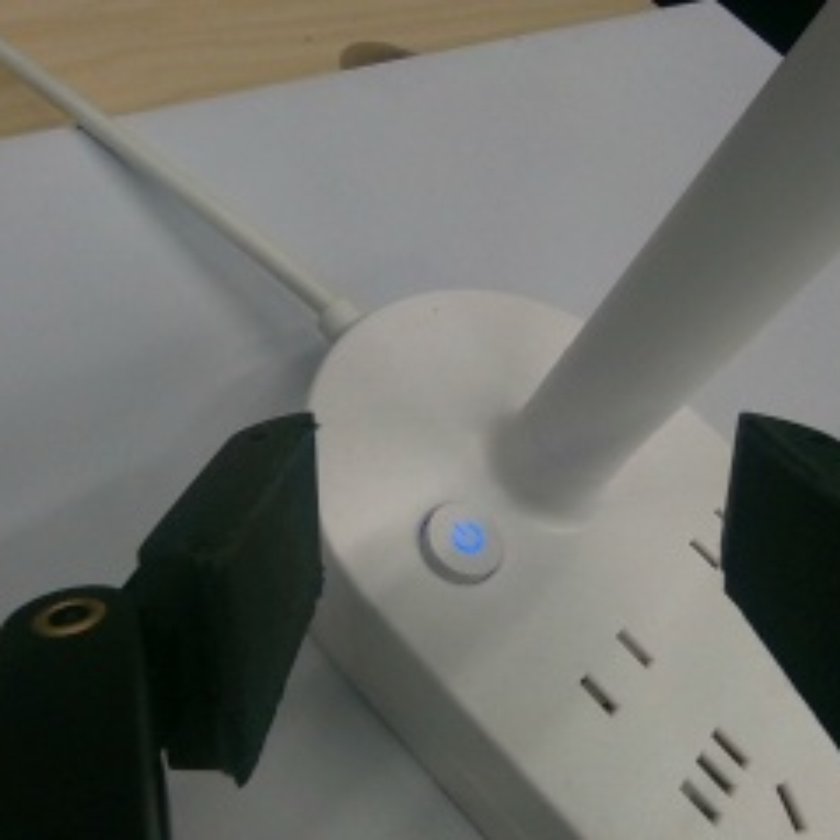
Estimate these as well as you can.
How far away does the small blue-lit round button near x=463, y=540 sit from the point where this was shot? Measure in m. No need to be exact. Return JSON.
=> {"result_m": 0.14}
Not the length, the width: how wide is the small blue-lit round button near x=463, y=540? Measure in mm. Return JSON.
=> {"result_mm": 15}
